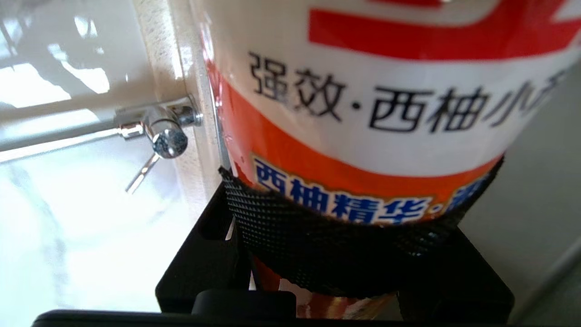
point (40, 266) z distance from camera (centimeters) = 53
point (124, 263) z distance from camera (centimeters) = 63
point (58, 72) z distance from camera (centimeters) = 39
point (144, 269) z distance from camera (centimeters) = 67
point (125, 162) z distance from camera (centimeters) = 51
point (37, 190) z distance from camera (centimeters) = 46
